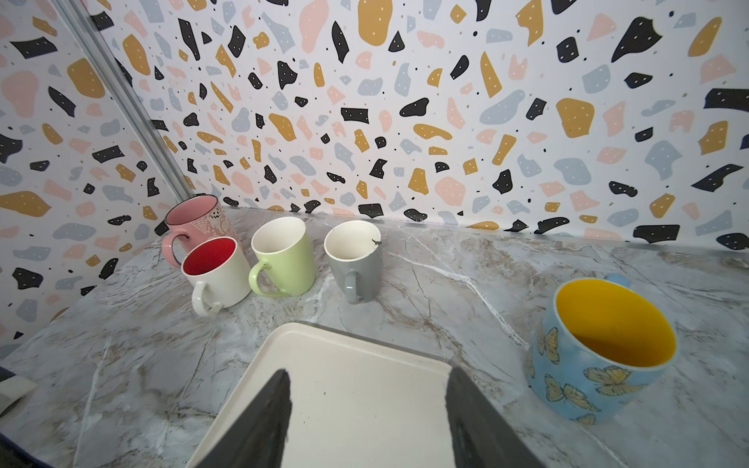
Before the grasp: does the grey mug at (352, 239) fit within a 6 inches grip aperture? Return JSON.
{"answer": true}
